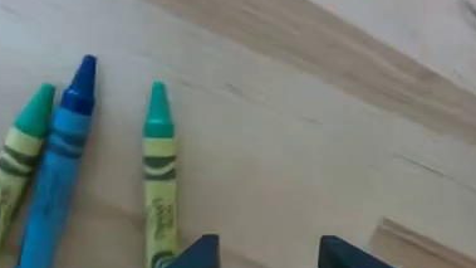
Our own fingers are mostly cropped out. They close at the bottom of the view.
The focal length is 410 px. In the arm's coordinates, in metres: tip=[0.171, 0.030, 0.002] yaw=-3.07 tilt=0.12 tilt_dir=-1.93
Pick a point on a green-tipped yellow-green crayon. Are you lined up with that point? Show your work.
Green-tipped yellow-green crayon: at (11, 171)
Spot straight below the gripper: (272, 236)
Gap right in the image ≈ -0.074 m
Gap up in the image ≈ 0.021 m
Image right, in the arm's axes = (cos(yaw), sin(yaw)) = (cos(-3.07), sin(-3.07)) = (-0.997, -0.072)
Image up, in the arm's axes = (-sin(yaw), cos(yaw)) = (0.072, -0.997)
Move = gap right * image right + gap up * image up = -0.074 * (-0.997, -0.072) + 0.021 * (0.072, -0.997) = (0.075, -0.016) m
New position = tip + move = (0.171, 0.030) + (0.075, -0.016) = (0.246, 0.014) m
Length of the move = sqrt(0.075^2 + (-0.016)^2) = 0.077 m
Lined up (within 0.02 m)? 0.077 >= 0.02, so no
